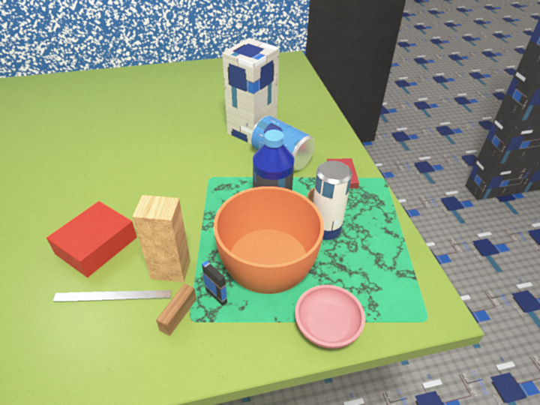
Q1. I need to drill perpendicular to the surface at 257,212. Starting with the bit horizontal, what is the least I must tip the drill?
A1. 11 degrees.

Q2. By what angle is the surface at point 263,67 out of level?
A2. 90 degrees.

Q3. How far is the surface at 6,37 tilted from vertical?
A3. 0 degrees.

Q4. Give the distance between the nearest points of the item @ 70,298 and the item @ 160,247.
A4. 0.018 m.

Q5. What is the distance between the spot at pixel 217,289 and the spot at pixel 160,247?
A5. 0.100 m.

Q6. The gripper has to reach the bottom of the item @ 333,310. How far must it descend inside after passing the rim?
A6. 0.020 m.

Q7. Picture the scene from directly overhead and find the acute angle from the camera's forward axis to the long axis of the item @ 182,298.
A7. 26 degrees.

